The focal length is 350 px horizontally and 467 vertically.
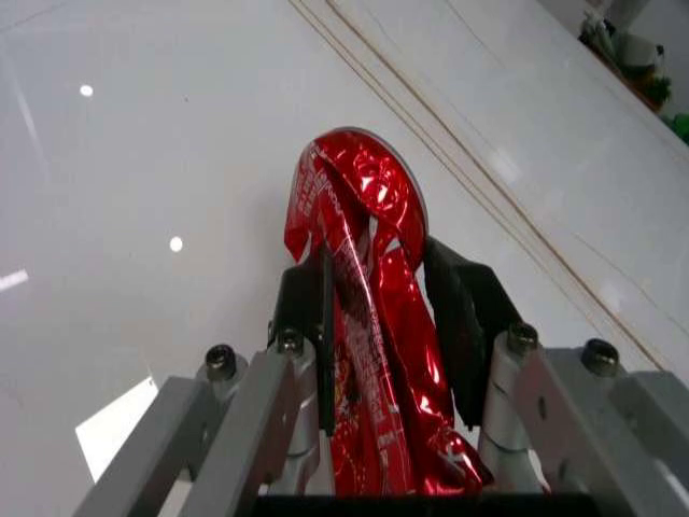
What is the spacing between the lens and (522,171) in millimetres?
230

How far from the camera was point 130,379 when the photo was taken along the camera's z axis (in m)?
0.106

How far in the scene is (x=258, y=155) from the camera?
0.162 m

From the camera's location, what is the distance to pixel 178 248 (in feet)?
0.425

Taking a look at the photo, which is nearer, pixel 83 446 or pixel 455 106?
pixel 83 446

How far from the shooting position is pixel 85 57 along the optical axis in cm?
15.4

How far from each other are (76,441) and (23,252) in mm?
52

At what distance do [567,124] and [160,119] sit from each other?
0.990ft

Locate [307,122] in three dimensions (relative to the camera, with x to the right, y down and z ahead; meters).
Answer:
(-0.018, -0.056, 0.183)

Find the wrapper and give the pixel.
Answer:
[366,249]

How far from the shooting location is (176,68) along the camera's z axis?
16.9 centimetres

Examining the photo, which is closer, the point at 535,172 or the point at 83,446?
the point at 83,446

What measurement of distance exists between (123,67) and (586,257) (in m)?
0.264

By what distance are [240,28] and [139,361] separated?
0.507 ft

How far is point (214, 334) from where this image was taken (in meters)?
0.120

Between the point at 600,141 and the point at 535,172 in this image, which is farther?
the point at 600,141

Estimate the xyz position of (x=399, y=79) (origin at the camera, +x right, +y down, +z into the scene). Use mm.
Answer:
(39, -92, 232)

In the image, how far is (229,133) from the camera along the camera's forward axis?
162 millimetres
